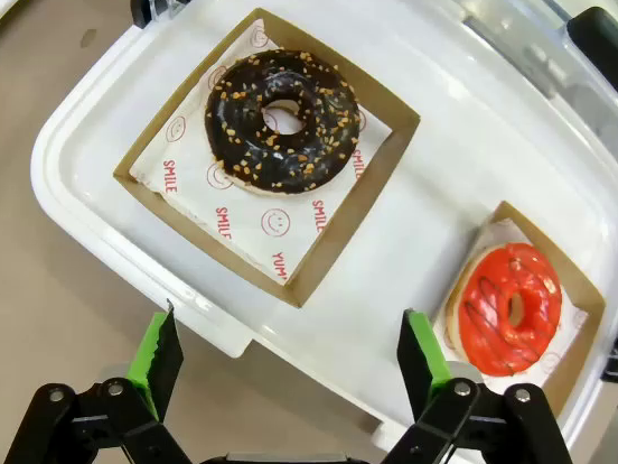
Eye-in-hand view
Question: I'm about to grab the cardboard box @ [377, 99]. How wide is it? Tell me briefly.
Answer: Around 134 mm, I'd say.

Question: Find the depth of the cardboard box @ [377, 99]. Tell me briefly.
Answer: Approximately 253 mm.

